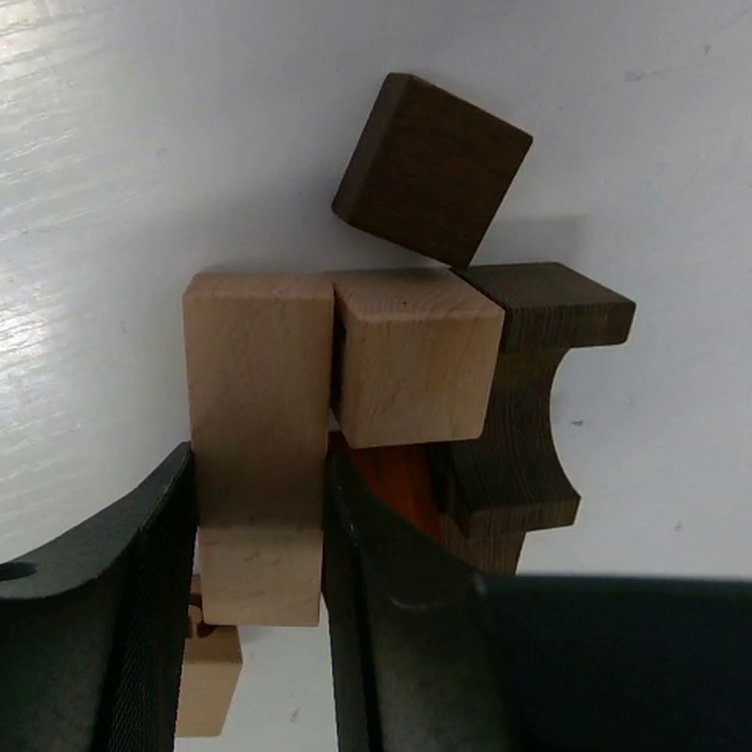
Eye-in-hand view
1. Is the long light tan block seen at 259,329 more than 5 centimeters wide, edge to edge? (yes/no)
No
